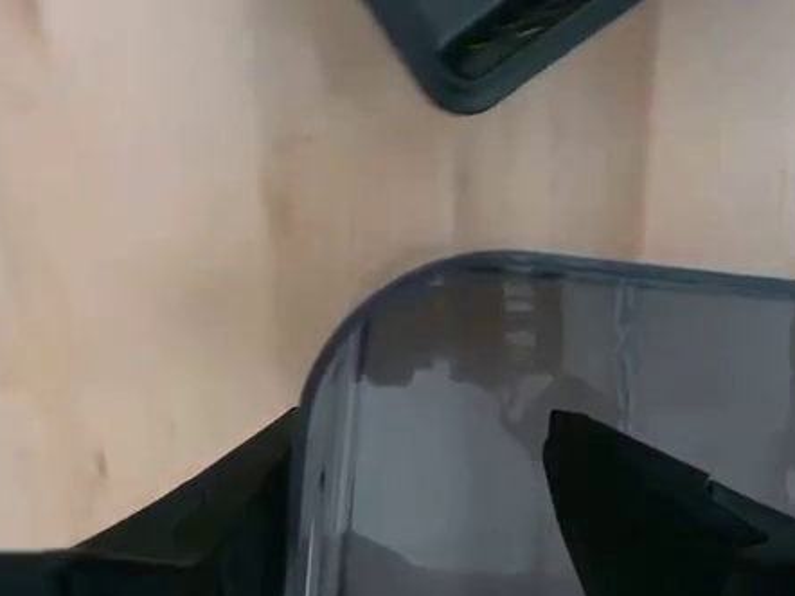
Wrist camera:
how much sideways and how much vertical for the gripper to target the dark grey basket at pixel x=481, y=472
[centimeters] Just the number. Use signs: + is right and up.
(1.6, -3.9)

